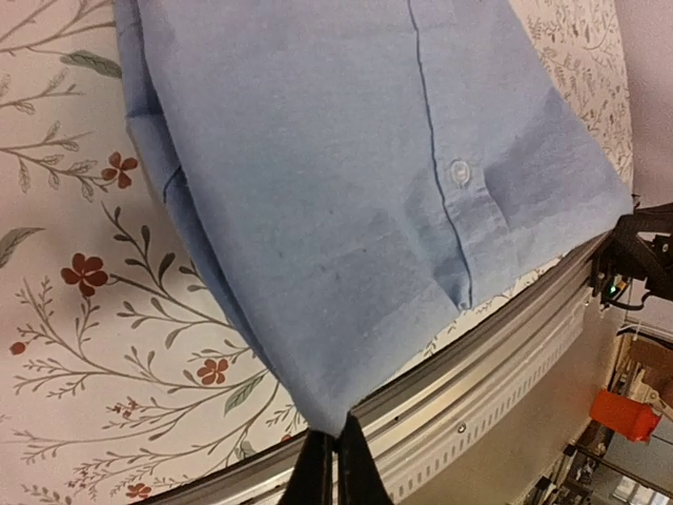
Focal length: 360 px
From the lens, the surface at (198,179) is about 115 mm away.
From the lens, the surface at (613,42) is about 384 mm away.
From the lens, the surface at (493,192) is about 190 mm away.
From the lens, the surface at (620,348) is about 673 mm away.
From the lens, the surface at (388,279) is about 147 mm away.
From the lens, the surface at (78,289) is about 125 mm away.
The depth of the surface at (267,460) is 191 mm.
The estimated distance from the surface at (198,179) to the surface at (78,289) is 75 mm.
